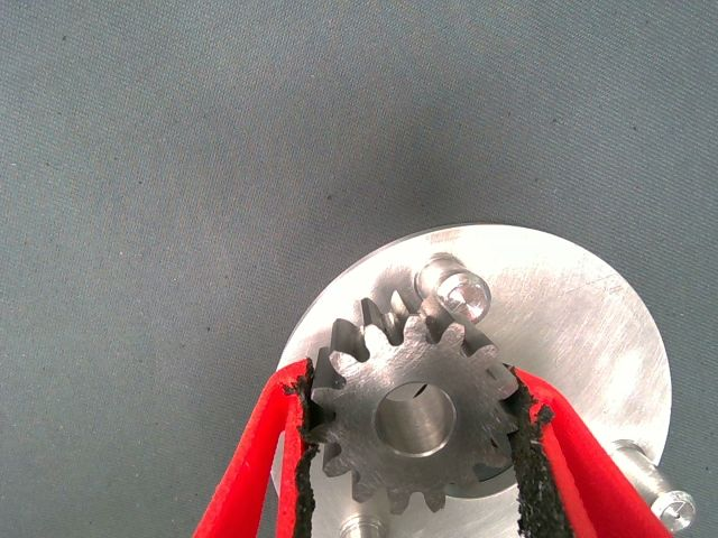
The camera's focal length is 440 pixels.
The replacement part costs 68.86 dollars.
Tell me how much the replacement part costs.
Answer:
The replacement part costs 68.86 dollars.
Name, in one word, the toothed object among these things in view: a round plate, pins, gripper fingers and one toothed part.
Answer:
Gear
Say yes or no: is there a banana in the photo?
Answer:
No, there isn't one.
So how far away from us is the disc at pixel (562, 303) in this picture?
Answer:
Maybe 13.3 centimetres.
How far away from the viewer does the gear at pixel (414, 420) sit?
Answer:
Depth: 9.0 centimetres.
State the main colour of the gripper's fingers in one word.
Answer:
Red
